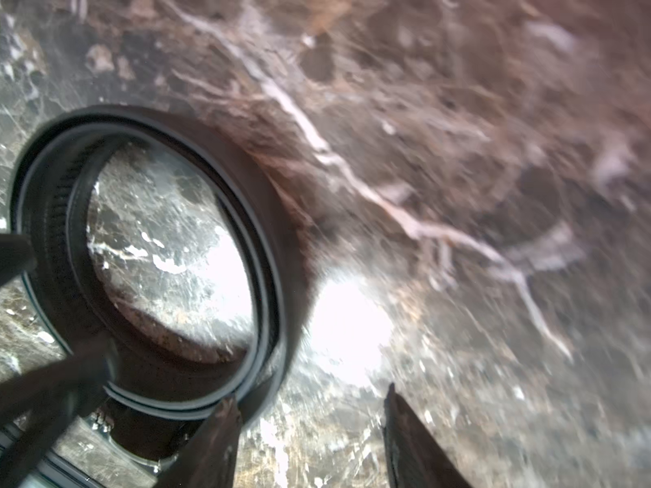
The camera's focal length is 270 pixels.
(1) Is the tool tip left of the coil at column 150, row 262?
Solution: no
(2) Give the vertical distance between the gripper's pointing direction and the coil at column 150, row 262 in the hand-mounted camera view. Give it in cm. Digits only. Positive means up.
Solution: +0.8
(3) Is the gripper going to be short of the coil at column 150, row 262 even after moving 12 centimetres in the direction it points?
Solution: no
